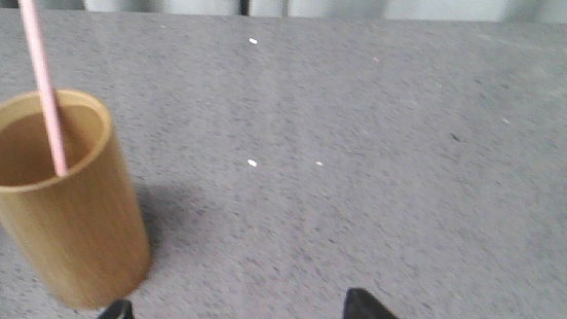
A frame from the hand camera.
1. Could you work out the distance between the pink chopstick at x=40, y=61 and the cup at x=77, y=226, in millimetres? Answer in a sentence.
That's roughly 97 millimeters.
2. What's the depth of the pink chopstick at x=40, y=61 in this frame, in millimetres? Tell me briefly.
Looks like 290 millimeters.
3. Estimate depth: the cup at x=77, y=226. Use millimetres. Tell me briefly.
Looks like 282 millimeters.
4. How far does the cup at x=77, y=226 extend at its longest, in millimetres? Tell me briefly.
148 millimeters.
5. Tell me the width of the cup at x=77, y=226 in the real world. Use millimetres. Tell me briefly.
roughly 74 millimeters
